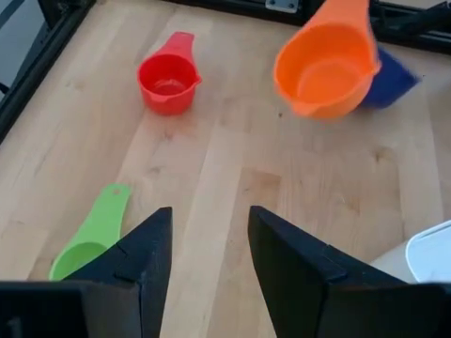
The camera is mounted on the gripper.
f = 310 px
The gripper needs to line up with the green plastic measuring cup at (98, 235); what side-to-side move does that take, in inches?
left by 3.7 inches
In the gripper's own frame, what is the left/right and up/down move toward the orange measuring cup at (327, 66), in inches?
right by 4.6 inches, up by 2.1 inches
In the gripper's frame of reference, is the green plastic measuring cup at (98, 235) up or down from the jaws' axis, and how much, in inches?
down by 4.0 inches
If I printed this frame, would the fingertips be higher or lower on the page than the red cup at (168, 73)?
lower
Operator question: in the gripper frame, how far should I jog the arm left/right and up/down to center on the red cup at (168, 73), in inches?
left by 1.3 inches, up by 1.6 inches
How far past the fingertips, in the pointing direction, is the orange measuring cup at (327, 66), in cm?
19.3 centimetres
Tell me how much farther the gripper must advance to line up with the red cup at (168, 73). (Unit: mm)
327 millimetres
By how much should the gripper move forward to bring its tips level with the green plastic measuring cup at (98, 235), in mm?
159 millimetres
